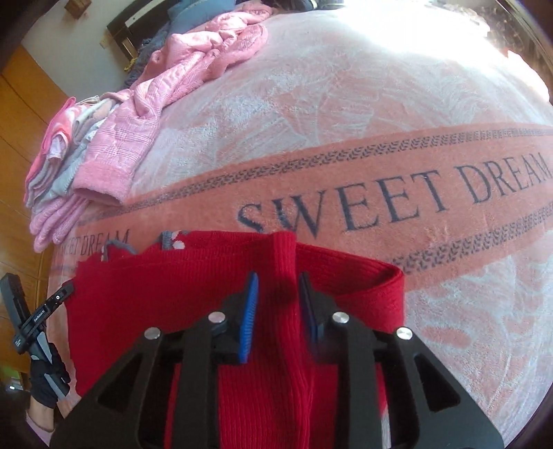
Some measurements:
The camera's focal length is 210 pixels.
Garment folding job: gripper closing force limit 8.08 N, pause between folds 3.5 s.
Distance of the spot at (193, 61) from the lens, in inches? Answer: 14.5 in.
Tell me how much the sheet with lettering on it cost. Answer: The photo doesn't show what the sheet cost, so I can't tell.
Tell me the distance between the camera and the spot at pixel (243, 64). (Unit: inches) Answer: 13.4 in.
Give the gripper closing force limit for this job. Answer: 8.08 N
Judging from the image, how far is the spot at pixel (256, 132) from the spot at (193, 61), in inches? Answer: 14.6 in.
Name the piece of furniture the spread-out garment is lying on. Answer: a bed
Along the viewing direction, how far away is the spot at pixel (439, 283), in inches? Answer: 4.5 in.
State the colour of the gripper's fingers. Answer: black
